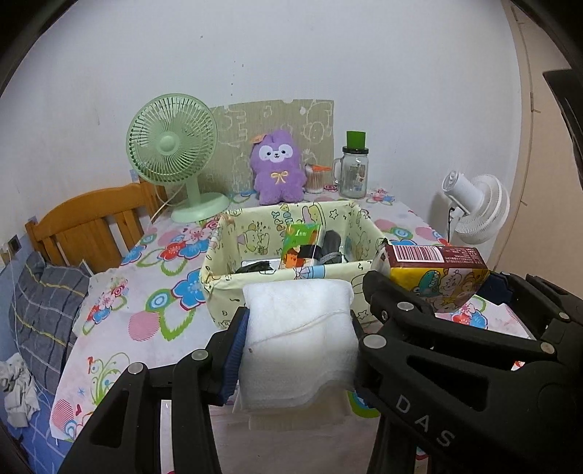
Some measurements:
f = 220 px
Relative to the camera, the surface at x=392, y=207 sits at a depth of 21.6 inches.
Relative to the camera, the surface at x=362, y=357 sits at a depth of 2.5 inches.
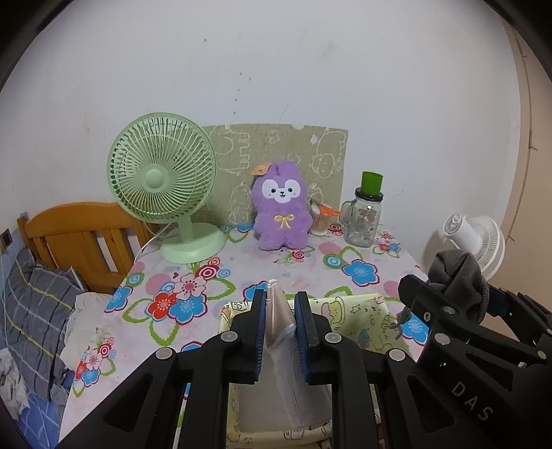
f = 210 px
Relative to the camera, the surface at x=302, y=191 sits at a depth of 19.7 inches.
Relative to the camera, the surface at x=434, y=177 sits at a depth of 23.0 inches.
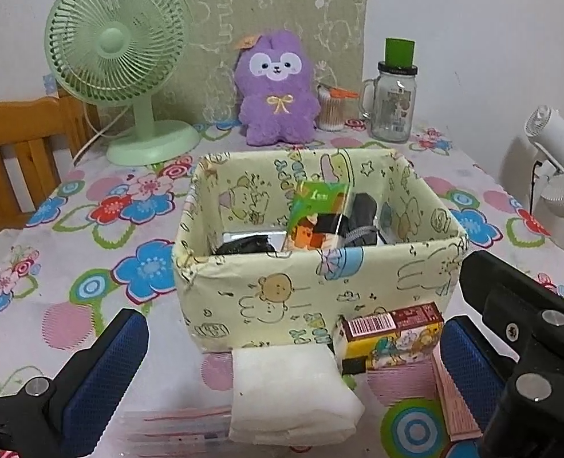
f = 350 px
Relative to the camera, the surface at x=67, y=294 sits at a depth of 12.0 inches.
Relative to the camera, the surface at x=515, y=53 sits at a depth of 25.2 inches.
